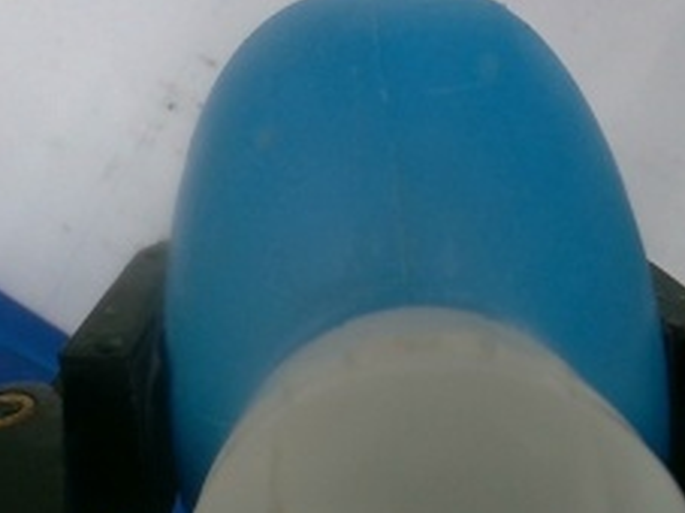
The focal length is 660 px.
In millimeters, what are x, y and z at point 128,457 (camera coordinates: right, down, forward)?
(-24, 23, 74)

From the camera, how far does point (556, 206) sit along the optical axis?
7.5cm

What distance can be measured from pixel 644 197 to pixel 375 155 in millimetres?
305

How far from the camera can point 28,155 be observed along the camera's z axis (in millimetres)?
362

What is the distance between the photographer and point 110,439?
7.3 cm

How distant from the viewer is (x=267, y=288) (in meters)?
0.07

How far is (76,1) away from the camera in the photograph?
13.59 inches

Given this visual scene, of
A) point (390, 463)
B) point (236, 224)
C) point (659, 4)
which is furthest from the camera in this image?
point (659, 4)

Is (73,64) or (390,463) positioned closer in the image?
(390,463)

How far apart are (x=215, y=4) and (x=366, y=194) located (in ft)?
0.99

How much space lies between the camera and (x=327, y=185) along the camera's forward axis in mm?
74

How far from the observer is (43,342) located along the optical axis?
1.173ft

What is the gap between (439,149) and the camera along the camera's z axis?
0.247 feet

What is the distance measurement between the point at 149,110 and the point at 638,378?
12.75 inches

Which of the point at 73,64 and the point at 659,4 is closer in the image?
the point at 659,4

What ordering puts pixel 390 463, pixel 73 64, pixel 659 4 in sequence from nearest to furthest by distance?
pixel 390 463, pixel 659 4, pixel 73 64

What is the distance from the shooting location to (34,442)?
64mm

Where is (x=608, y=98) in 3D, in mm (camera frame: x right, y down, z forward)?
(133, -80, 332)

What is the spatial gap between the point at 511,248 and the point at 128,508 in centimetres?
5.3

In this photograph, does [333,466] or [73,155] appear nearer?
[333,466]

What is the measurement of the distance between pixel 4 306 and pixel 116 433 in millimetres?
336

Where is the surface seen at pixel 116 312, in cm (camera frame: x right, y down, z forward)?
(-2.8, 0.7, 8.0)
